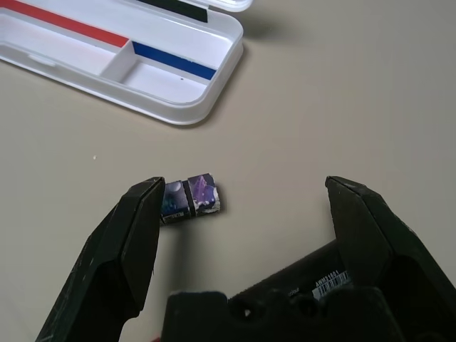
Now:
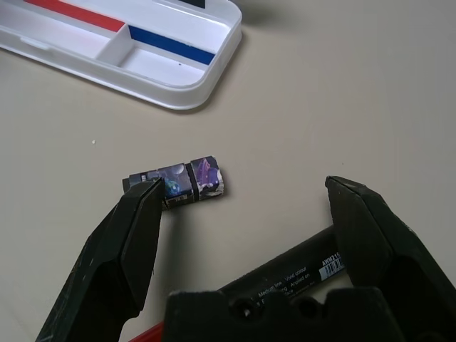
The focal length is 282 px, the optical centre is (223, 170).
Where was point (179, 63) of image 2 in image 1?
[182, 78]
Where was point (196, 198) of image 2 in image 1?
[192, 214]
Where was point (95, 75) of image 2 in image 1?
[98, 91]
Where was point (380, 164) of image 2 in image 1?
[378, 183]
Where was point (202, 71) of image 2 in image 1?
[203, 87]
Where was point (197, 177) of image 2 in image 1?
[193, 194]
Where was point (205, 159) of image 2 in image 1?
[202, 176]
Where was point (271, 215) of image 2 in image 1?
[267, 233]
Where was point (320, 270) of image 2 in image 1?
[313, 291]
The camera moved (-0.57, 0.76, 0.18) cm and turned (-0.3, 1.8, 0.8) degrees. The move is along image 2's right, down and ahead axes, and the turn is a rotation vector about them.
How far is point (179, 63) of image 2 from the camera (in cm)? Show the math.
In image 1: (182, 78)
Lens distortion: small
With the camera's turn undone = (182, 78) rotated by (0.3, -1.8, -0.8) degrees = (172, 77)
Disparity in y = 77 - 63 = 14 px
Pixels from centre = 77 - 170 = -93 px
Depth = (focal length · move down - pixels from centre · move ahead) / disparity = (282 · 0.76 - (-93) · 0.18) / 14 = (214.32 - (-16.74)) / 14 = 231.06 / 14 = 16.5 cm
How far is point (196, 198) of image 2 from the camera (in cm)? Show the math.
In image 1: (192, 214)
Lens distortion: small
With the camera's turn undone = (192, 214) rotated by (0.3, -1.8, -0.8) degrees = (184, 213)
Disparity in y = 213 - 198 = 15 px
Pixels from centre = 213 - 170 = 43 px
Depth = (focal length · move down - pixels from centre · move ahead) / disparity = (282 · 0.76 - 43 · 0.18) / 15 = (214.32 - 7.74) / 15 = 206.58 / 15 = 13.8 cm
